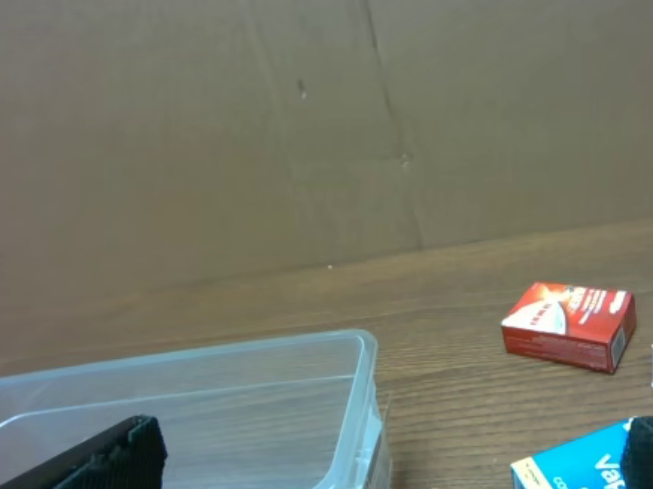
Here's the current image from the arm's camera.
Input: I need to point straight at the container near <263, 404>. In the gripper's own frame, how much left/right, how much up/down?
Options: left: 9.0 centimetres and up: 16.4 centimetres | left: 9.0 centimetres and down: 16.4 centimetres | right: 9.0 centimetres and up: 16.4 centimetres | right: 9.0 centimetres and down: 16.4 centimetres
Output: left: 9.0 centimetres and down: 16.4 centimetres
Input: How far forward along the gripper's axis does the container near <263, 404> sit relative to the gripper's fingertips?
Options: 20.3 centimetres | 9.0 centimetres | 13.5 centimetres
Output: 20.3 centimetres
